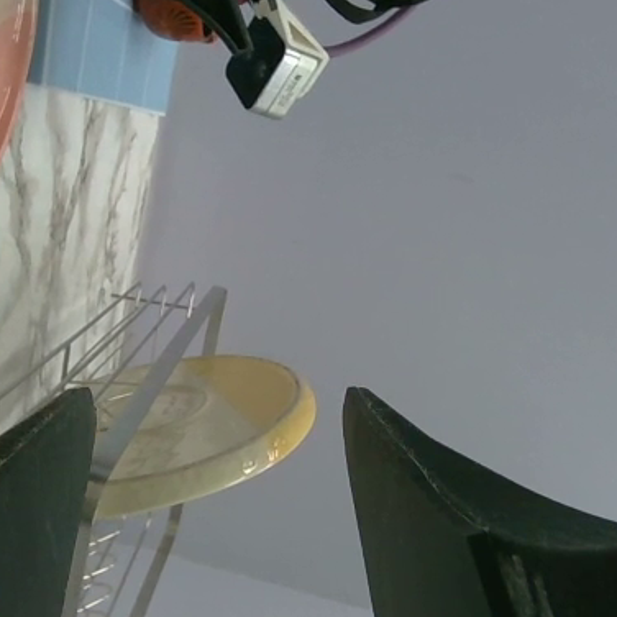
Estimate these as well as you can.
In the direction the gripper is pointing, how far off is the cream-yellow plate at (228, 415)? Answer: 12.4 cm from the fingertips.
